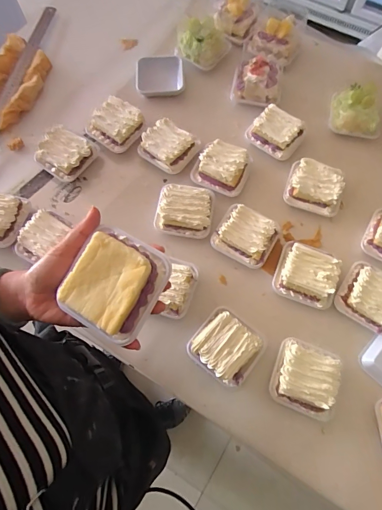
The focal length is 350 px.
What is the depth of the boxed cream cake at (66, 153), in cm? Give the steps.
Edges: (42, 136), (86, 168)
Physical span ≈ 10.2 cm
Span in the image = √((86 − 42)² + (168 − 136)²) = 54 px
Distance from the camera = focal length × physical span ÷ span in the image = 350 × 10.2 ÷ 54 = 66.1 cm
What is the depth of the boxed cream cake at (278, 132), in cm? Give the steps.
Edges: (255, 118), (298, 146)
Physical span ≈ 9.8 cm
Span in the image = √((298 − 255)² + (146 − 118)²) = 51 px
Distance from the camera = focal length × physical span ÷ span in the image = 350 × 9.8 ÷ 51 = 67.3 cm
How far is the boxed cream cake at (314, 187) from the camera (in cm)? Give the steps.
Edges: (288, 177), (342, 195)
Physical span ≈ 10.2 cm
Span in the image = √((342 − 288)² + (195 − 177)²) = 57 px
Distance from the camera = focal length × physical span ÷ span in the image = 350 × 10.2 ÷ 57 = 62.6 cm
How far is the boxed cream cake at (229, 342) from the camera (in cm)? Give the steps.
Edges: (200, 327), (251, 369)
Physical span ≈ 10.1 cm
Span in the image = √((251 − 200)² + (369 − 327)²) = 66 px
Distance from the camera = focal length × physical span ÷ span in the image = 350 × 10.1 ÷ 66 = 53.6 cm
